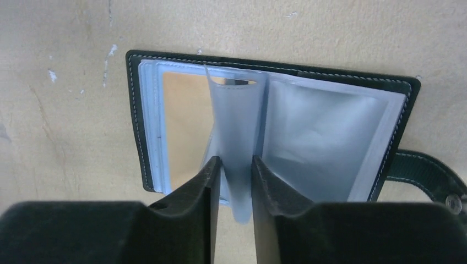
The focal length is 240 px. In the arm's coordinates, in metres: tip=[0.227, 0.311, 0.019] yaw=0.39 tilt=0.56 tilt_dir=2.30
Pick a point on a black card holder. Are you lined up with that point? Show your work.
Black card holder: pixel (330, 132)
Going straight down, the gripper lands at: (235, 160)
Error right in the picture ≈ 0.054 m
Error up in the picture ≈ 0.022 m
Picture right, in the arm's axes = (cos(yaw), sin(yaw)) = (cos(0.39), sin(0.39)) = (0.925, 0.380)
Picture up, in the arm's axes = (-sin(yaw), cos(yaw)) = (-0.380, 0.925)
Move = error right × picture right + error up × picture up = 0.054 × (0.925, 0.380) + 0.022 × (-0.380, 0.925) = (0.042, 0.041) m
New position = tip + move = (0.227, 0.311) + (0.042, 0.041) = (0.269, 0.352) m
Length of the move = √(0.042² + 0.041²) = 0.059 m
Lined up (within 0.02 m)? 0.059 ≥ 0.02, so no
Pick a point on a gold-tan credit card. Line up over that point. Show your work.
Gold-tan credit card: pixel (185, 126)
Going straight down, the gripper lands at: (235, 160)
Error right in the picture ≈ -0.036 m
Error up in the picture ≈ 0.018 m
Picture right, in the arm's axes = (cos(yaw), sin(yaw)) = (cos(0.39), sin(0.39)) = (0.925, 0.380)
Picture up, in the arm's axes = (-sin(yaw), cos(yaw)) = (-0.380, 0.925)
Move = error right × picture right + error up × picture up = -0.036 × (0.925, 0.380) + 0.018 × (-0.380, 0.925) = (-0.040, 0.003) m
New position = tip + move = (0.227, 0.311) + (-0.040, 0.003) = (0.187, 0.314) m
Length of the move = √((-0.040)² + 0.003²) = 0.040 m
Lined up before moving (within 0.02 m)? 0.040 ≥ 0.02, so no
